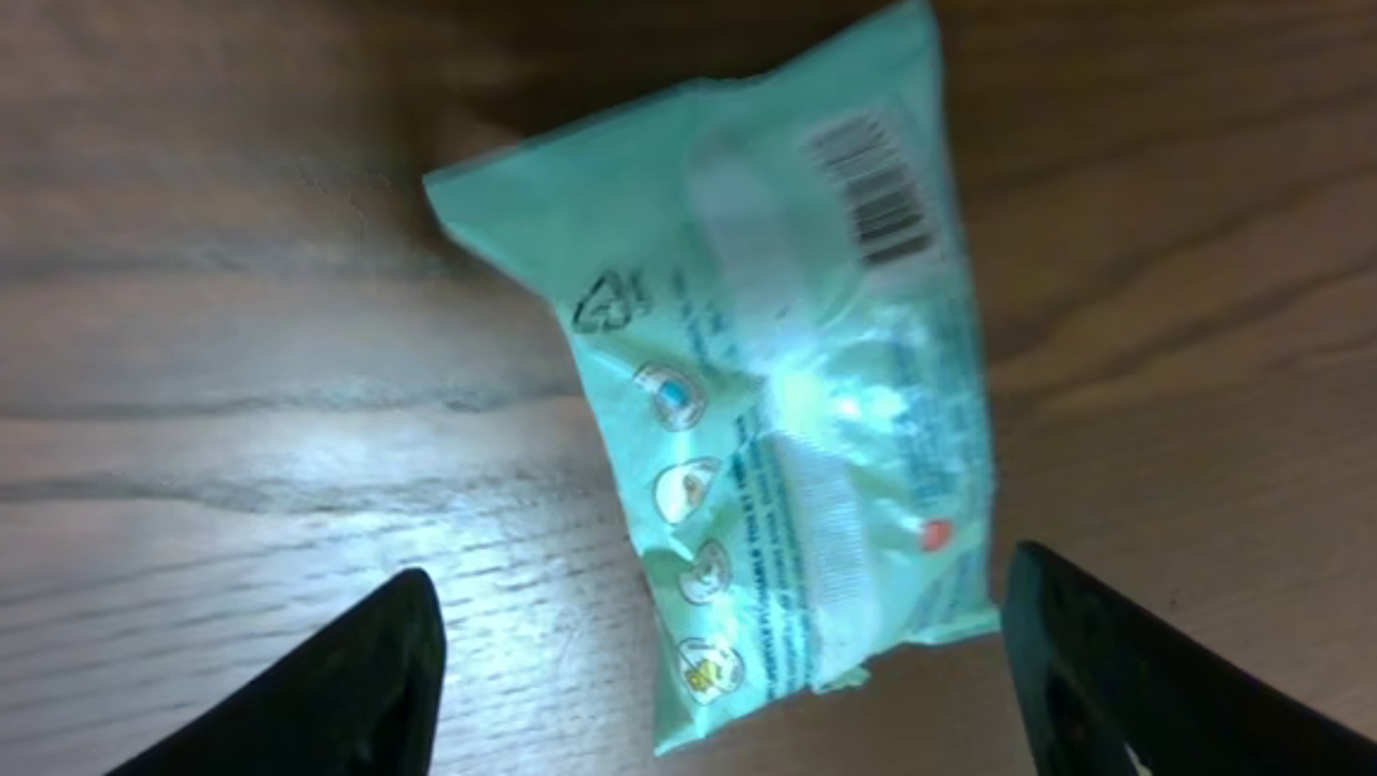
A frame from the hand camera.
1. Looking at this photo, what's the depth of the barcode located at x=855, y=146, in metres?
0.123 metres
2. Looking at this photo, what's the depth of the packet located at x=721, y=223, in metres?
0.117 metres
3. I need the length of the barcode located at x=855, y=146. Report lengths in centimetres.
2.3 centimetres
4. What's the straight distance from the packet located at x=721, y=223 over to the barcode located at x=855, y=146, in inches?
1.0 inches
